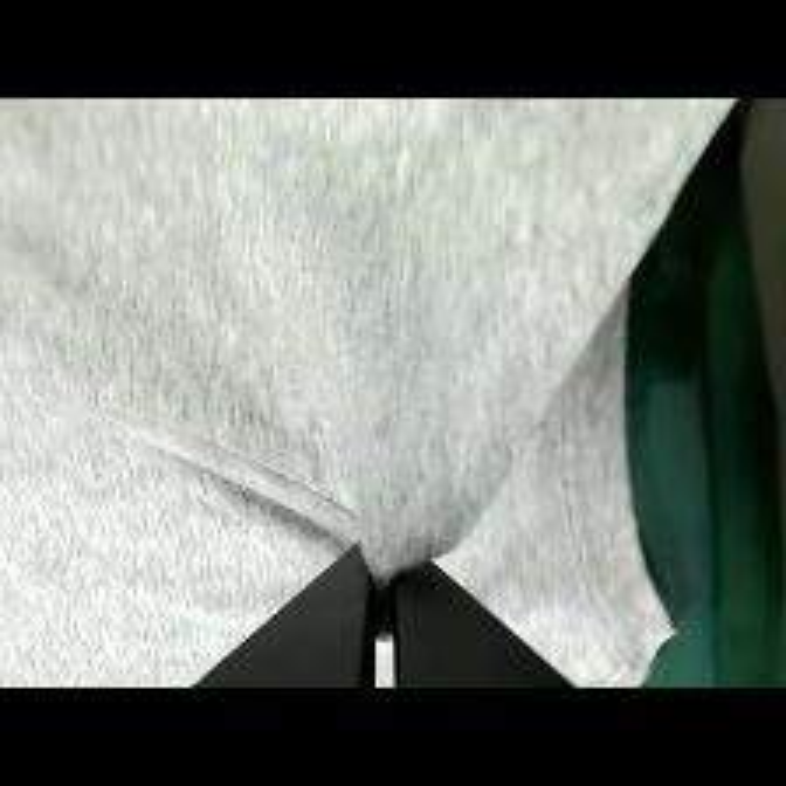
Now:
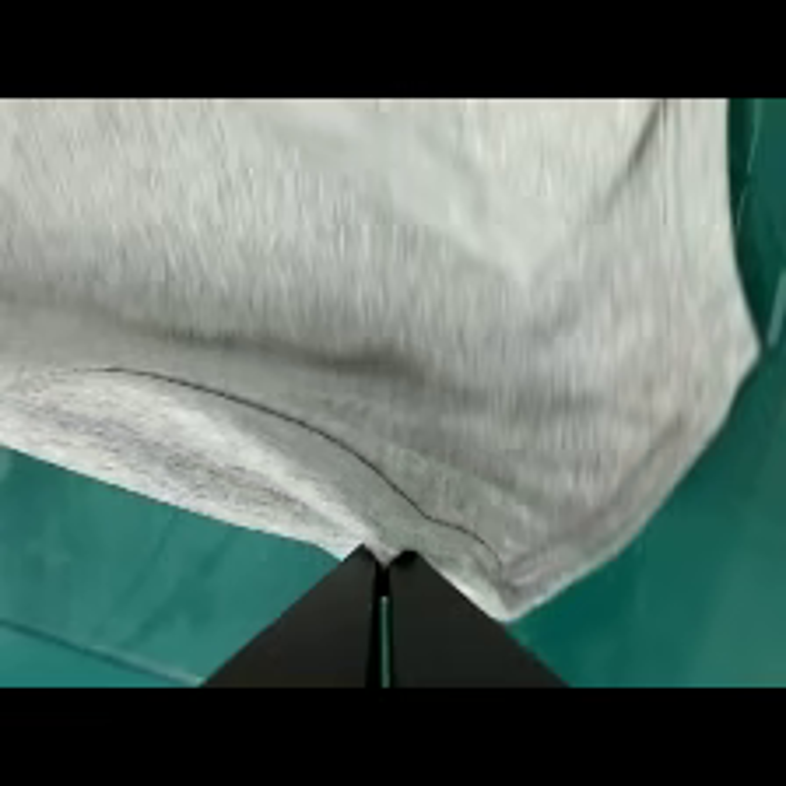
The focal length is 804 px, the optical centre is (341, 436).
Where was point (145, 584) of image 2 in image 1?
out of view
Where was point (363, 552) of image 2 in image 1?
on the gripper
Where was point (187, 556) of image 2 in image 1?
out of view
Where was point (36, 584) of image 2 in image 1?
out of view
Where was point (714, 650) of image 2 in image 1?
out of view
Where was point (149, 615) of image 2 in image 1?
out of view
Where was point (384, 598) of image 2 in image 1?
on the gripper
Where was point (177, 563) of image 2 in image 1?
out of view
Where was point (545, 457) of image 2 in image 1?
out of view
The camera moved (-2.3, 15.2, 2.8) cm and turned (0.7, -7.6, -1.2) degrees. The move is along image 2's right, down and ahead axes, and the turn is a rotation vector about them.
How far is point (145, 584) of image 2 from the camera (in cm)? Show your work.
In image 1: out of view, so can't triangulate
Depth ≈ 36.5 cm
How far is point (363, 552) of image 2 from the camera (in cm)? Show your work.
In image 1: it moves with the camera, so can't triangulate
Depth ≈ 15.8 cm
